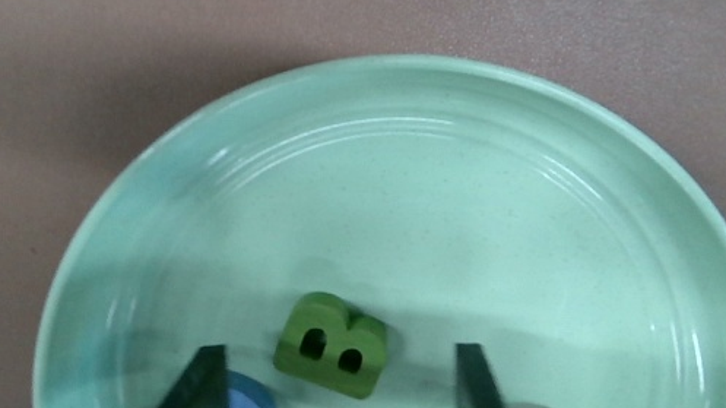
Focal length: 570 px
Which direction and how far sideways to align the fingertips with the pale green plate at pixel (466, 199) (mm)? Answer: Right by 36 mm
